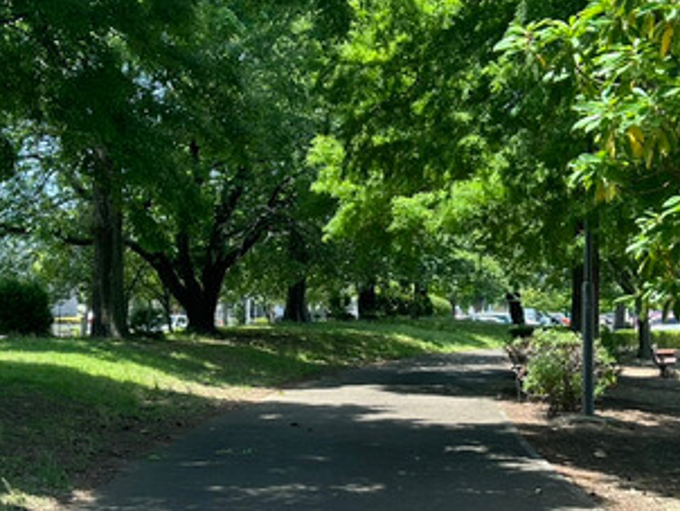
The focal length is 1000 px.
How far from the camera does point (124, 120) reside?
14.0 m

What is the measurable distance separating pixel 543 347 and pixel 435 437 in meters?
5.28

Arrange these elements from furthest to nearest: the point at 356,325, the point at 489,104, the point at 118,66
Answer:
the point at 356,325 → the point at 118,66 → the point at 489,104

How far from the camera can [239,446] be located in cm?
1181

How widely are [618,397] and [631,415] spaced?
3.11 meters

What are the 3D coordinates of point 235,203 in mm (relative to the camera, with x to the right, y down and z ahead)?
(-3019, -1477, 28797)

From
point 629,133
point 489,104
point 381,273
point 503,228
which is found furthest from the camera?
point 381,273

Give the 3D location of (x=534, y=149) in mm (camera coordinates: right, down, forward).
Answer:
(2047, -1111, 10682)

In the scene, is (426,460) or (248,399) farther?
(248,399)

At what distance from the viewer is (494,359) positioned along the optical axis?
34593mm

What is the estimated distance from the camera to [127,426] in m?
12.9

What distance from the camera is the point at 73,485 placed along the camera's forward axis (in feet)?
30.3

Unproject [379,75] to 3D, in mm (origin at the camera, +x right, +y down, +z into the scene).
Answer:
(517, -2392, 13452)

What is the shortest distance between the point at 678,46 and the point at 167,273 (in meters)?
24.4

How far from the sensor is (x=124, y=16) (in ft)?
41.9

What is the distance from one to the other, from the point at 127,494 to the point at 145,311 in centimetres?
2551

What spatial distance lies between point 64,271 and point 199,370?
17.5 m

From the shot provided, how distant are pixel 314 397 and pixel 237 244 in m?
11.9

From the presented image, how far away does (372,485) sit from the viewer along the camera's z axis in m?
9.58

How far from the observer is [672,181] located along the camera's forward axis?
21.7ft

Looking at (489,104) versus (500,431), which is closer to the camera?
(489,104)

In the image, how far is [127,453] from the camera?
11.2 meters

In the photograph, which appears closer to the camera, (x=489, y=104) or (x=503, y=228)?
(x=489, y=104)
